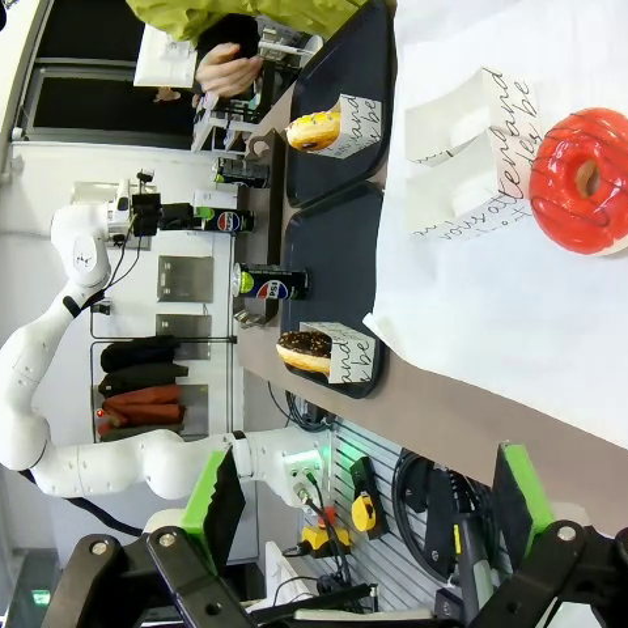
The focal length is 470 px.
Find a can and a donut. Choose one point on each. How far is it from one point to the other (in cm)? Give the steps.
Can: pixel (254, 280), depth ≈ 70.3 cm
Donut: pixel (597, 169), depth ≈ 24.9 cm
Gap across the image ≈ 29.9 cm
Depth gap = 70.3 - 24.9 = 45.4 cm
Distance = √(gap across the image² + depth gap²) = √(29.9² + 45.4²) = 54.4 cm
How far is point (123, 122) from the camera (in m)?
3.214
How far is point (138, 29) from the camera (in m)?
3.125
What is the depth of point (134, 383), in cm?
331.8
